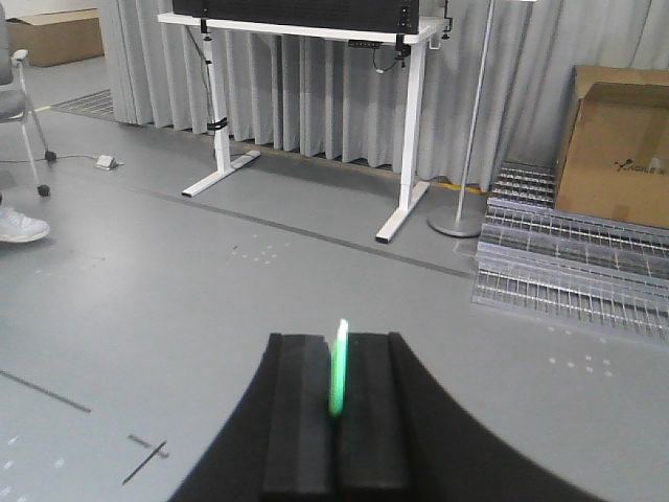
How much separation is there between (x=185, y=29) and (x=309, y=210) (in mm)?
1408

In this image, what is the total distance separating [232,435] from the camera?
0.08 m

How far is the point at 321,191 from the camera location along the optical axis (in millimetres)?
2631

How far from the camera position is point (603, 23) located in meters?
2.24

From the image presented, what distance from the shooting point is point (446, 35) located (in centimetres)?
223.6

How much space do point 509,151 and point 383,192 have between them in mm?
680

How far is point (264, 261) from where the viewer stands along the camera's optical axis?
2.05 meters

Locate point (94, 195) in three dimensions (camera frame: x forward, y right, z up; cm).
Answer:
(255.4, -118.0, 18.9)

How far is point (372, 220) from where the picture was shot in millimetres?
2375

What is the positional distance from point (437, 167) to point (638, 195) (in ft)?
3.41

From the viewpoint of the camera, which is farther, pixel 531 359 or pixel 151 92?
pixel 151 92

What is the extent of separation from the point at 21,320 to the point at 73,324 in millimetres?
178

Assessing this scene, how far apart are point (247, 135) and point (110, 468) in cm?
222.9

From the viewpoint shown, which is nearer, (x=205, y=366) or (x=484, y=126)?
(x=205, y=366)

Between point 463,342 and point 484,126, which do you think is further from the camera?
point 484,126

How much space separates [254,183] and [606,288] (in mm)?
1696

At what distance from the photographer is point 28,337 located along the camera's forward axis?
5.396 ft

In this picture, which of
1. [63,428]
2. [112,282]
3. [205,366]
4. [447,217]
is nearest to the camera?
[63,428]

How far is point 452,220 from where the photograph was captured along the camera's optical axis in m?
2.36

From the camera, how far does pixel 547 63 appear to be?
2405 mm

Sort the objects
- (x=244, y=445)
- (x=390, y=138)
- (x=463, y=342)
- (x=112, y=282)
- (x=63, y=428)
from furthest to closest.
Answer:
(x=390, y=138)
(x=112, y=282)
(x=463, y=342)
(x=63, y=428)
(x=244, y=445)

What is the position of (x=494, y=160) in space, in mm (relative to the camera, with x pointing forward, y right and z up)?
(2597, 805, 367)

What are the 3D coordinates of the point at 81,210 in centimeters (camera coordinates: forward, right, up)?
(241.0, -117.6, 10.6)
